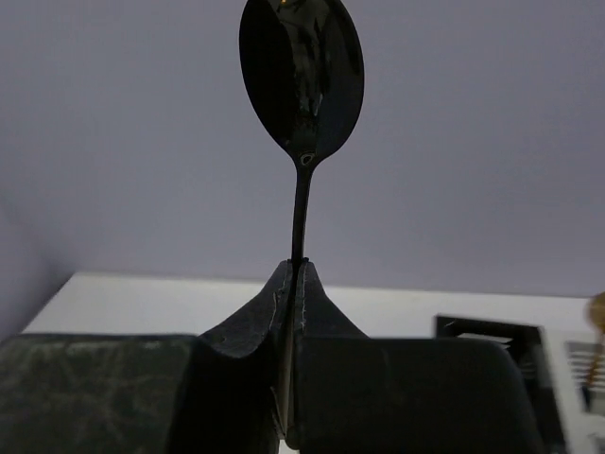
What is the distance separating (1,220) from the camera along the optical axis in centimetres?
65.9

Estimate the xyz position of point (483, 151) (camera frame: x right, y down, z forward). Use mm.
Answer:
(207, -88, 443)

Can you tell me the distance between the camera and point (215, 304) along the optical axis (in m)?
0.625

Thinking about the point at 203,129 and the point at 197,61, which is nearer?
the point at 197,61

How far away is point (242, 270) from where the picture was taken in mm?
692

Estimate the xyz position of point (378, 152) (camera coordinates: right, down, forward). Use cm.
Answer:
(8.8, -9.2, 47.6)

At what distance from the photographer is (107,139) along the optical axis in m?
0.571

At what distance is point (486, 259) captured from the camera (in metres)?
0.548

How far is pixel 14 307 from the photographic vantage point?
26.95 inches

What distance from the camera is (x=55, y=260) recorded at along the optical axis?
0.761 m

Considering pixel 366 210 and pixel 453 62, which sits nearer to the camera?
pixel 453 62

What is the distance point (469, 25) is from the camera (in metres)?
0.361

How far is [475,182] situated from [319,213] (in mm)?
220

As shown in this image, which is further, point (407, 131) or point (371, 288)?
point (371, 288)

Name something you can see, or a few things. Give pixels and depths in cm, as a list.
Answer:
- raised spoon (301, 80): 11.7 cm
- caddy (487, 326): 41.1 cm

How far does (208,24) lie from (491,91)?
32.1 centimetres

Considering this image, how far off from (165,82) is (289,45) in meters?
0.431

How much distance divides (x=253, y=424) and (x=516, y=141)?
458mm
